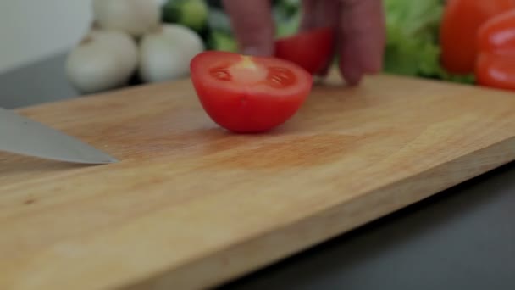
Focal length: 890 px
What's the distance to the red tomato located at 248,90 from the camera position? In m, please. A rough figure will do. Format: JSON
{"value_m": 0.48}
